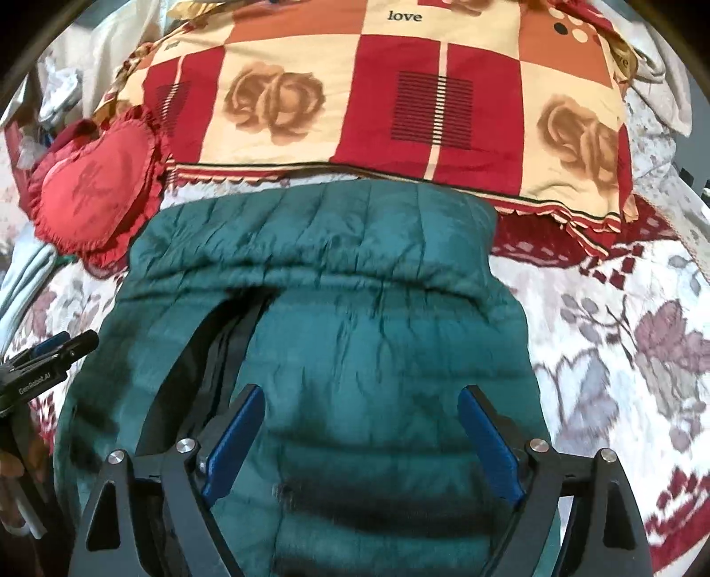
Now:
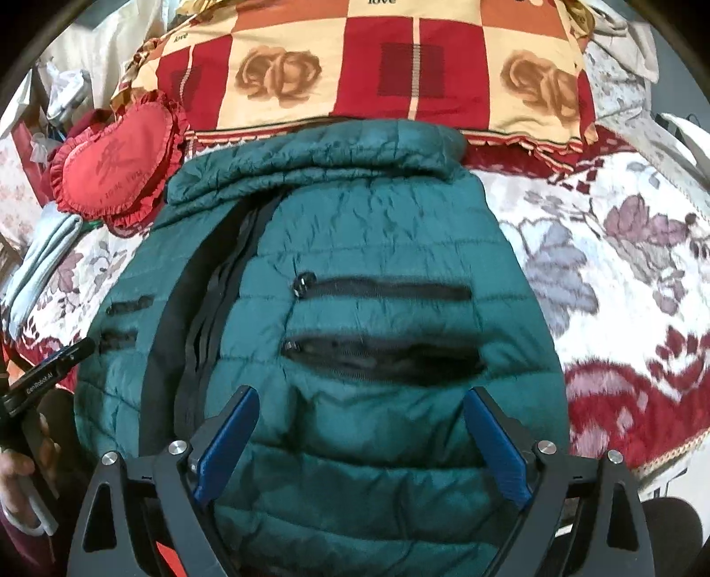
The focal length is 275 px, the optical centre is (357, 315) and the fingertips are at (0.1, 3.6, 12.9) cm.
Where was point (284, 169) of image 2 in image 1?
[264, 264]
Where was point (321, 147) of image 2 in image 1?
[314, 244]
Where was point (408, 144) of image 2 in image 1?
[437, 252]
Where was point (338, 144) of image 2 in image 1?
[338, 241]
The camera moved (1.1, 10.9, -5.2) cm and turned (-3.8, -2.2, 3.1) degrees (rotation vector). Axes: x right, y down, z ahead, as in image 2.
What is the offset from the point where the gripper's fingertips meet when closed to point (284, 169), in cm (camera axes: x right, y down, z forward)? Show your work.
In image 1: (264, 264)
Lens distortion: too large to triangulate
Depth: about 26.2 cm
Right of the camera: about -8.0 cm
Down from the camera: about -15.9 cm
From the fingertips = (right, down, depth) - fingertips = (-8.0, -15.9, 26.2) - (0.1, 3.6, 12.9) = (-8.1, -19.5, 13.3) cm
Between the fingers? no
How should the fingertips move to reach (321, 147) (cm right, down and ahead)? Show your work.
In image 1: (314, 244)
Lens distortion: too large to triangulate
Depth: about 24.5 cm
Right of the camera: about -3.7 cm
Down from the camera: about -17.4 cm
From the fingertips = (right, down, depth) - fingertips = (-3.7, -17.4, 24.5) - (0.1, 3.6, 12.9) = (-3.8, -21.0, 11.6) cm
Between the fingers? no
